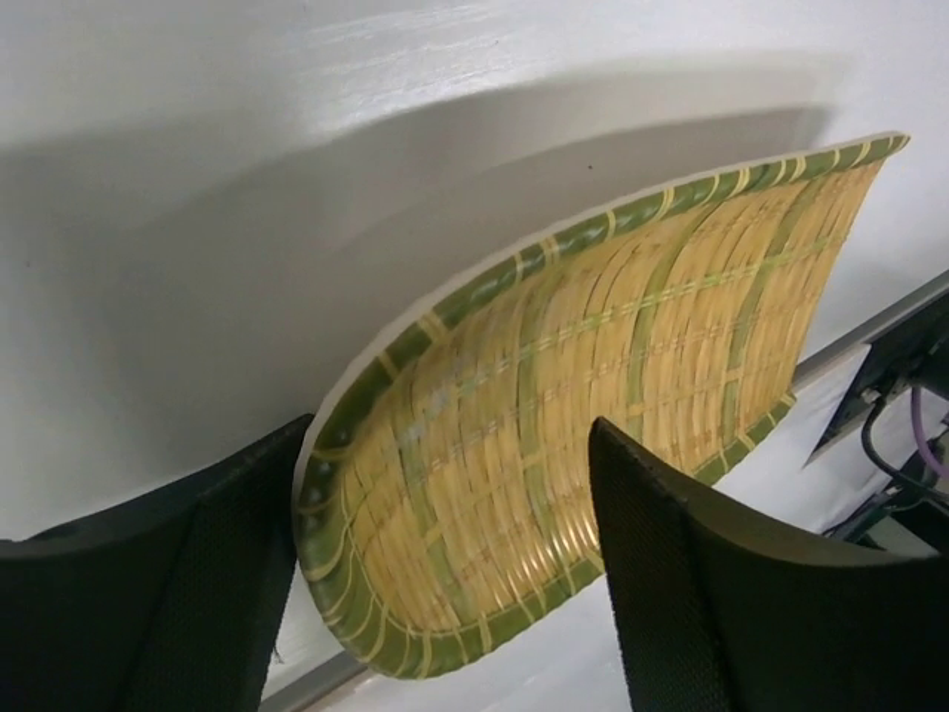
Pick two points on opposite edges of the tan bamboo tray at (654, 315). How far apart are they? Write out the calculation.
Real size: about 19.3 cm
Edges: (314, 597), (883, 135)
Apparent size = sqrt((883 - 314)^2 + (597 - 135)^2) = 733 px
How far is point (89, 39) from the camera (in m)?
0.084
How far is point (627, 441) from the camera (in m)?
0.123
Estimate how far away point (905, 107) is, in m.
0.227
